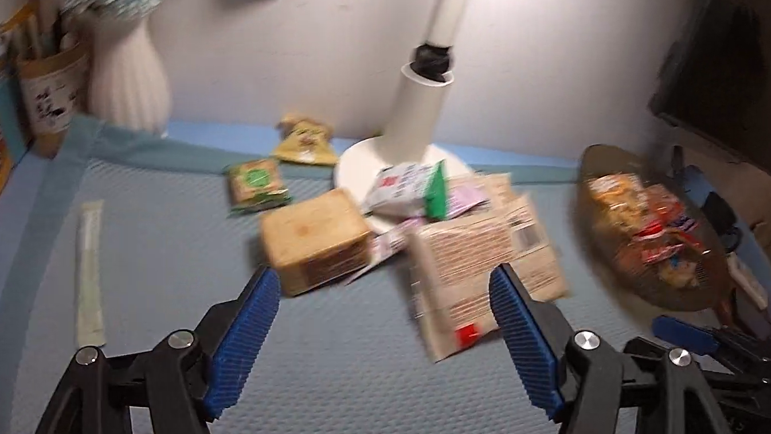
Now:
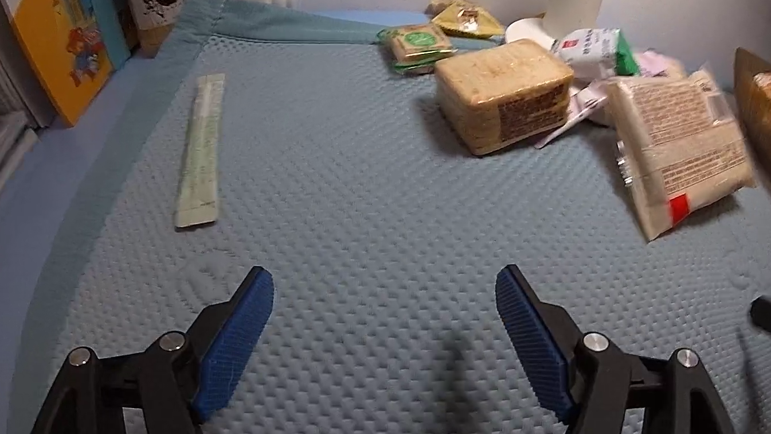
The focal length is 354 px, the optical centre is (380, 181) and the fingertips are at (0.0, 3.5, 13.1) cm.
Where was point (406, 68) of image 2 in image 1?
[242, 209]
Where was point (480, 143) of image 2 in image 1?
[291, 287]
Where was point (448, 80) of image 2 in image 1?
[266, 236]
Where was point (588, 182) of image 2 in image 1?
[384, 314]
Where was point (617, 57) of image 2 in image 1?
[426, 200]
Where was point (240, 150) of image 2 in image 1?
[115, 283]
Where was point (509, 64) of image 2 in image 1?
[317, 220]
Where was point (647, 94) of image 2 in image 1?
[443, 241]
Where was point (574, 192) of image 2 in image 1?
[369, 324]
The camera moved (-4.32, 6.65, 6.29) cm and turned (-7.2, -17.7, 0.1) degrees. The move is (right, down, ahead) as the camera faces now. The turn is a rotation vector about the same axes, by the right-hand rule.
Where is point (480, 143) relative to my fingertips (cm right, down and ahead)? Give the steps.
In image 1: (291, 287)
Lens distortion: too large to triangulate
Estimated depth: about 19.2 cm
Right of the camera: about 5.6 cm
Down from the camera: about -2.1 cm
From the fingertips = (right, down, depth) - fingertips = (5.6, -2.1, 19.2) - (0.0, 3.5, 13.1) = (5.6, -5.6, 6.1) cm
Between the fingers? no
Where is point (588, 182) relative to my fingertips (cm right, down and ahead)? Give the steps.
In image 1: (384, 314)
Lens distortion: too large to triangulate
Estimated depth: about 18.7 cm
Right of the camera: about 12.5 cm
Down from the camera: about 0.1 cm
From the fingertips = (right, down, depth) - fingertips = (12.5, 0.1, 18.7) - (0.0, 3.5, 13.1) = (12.5, -3.4, 5.6) cm
Between the fingers? no
